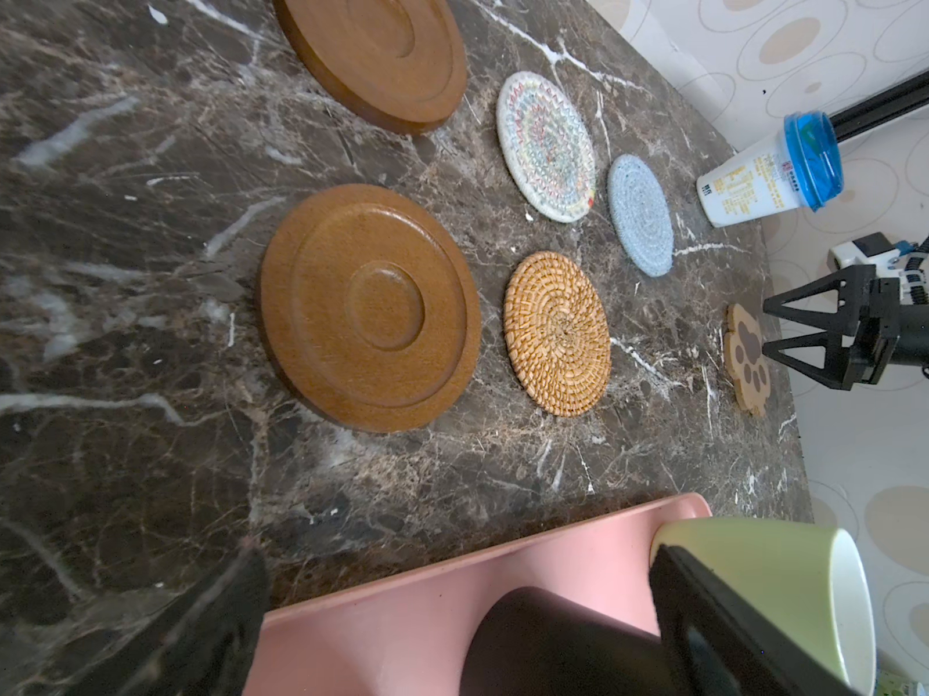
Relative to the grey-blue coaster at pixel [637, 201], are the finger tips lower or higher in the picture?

Lower

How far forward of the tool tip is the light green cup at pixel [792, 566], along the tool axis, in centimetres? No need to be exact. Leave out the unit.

8

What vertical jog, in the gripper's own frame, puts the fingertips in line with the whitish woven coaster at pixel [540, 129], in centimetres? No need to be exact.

up 9

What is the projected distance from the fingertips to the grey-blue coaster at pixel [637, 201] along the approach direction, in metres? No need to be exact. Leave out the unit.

0.31

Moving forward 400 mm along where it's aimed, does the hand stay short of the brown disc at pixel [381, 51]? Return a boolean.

False

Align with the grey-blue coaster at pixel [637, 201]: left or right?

right

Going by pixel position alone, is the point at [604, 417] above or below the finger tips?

Above

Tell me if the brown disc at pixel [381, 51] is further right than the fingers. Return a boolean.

False

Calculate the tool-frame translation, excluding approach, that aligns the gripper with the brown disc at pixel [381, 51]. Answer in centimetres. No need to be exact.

left 4 / up 13

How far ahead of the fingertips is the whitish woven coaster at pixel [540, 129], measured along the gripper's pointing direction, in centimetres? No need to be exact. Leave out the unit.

26

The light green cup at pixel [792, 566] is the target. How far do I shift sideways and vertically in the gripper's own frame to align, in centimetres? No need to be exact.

right 19 / down 12

